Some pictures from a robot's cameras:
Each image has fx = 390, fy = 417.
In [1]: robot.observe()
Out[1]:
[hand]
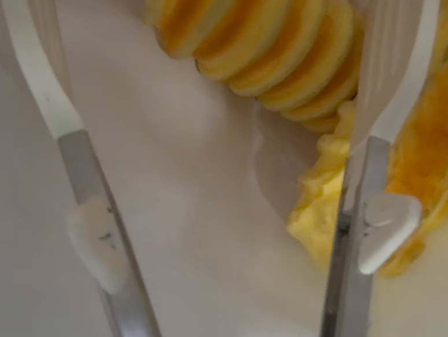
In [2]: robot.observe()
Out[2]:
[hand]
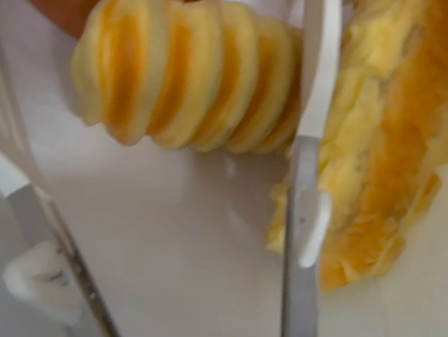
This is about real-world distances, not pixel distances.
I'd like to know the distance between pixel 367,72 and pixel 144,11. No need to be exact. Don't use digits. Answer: Three inches.
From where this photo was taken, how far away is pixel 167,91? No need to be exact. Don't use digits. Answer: Six inches.
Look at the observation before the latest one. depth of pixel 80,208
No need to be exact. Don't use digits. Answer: Three inches.
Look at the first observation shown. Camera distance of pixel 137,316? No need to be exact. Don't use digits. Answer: Three inches.
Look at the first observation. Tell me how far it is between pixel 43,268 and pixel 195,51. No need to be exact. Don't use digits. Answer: Four inches.
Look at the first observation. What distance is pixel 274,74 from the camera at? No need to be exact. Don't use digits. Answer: Seven inches.
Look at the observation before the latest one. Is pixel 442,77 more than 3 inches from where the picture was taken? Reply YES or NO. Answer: YES.
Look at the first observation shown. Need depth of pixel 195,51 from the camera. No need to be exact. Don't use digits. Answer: Seven inches.
